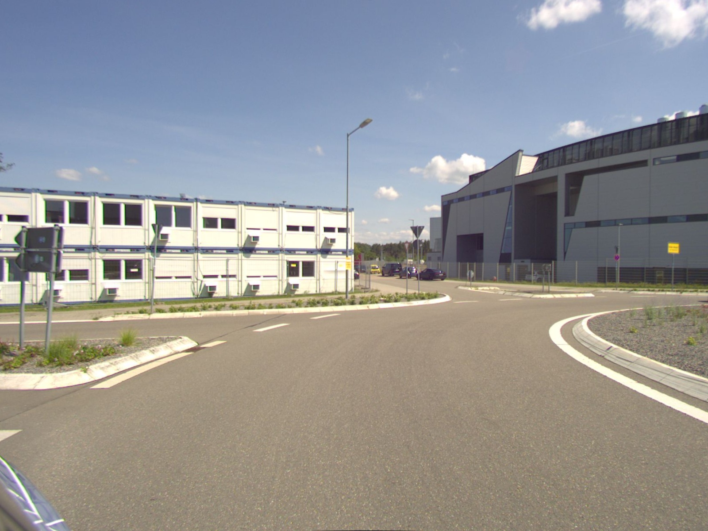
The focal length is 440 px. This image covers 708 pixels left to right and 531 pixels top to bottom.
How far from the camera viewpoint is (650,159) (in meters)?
46.0

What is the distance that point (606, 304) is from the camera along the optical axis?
60.7 ft

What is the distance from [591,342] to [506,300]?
1446cm

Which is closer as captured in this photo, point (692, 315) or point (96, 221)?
point (692, 315)

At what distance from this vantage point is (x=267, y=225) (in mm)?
26933

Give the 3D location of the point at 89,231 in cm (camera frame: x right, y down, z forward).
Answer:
(-1351, -170, 2308)

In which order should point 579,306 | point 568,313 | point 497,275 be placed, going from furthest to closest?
point 497,275, point 579,306, point 568,313

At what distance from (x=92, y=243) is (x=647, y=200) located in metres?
50.9

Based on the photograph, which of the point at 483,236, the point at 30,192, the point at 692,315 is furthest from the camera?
the point at 483,236

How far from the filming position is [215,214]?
25.7 m

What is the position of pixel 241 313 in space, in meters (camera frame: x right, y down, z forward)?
(-3.72, 1.56, 14.82)

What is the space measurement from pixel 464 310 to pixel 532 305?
160 inches

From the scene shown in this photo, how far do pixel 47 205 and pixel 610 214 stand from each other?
171 feet

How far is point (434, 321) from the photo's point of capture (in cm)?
1218

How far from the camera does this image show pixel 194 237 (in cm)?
2520

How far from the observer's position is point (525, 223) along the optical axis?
63.6 metres

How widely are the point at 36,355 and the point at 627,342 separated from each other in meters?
9.46

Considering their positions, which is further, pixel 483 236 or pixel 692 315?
pixel 483 236

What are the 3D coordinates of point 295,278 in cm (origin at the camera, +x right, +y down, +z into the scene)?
(-362, 80, 2775)

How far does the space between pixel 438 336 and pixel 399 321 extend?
2.89m

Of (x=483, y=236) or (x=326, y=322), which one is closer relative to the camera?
(x=326, y=322)

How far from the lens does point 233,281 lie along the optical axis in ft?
85.9

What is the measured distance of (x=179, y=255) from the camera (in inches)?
979
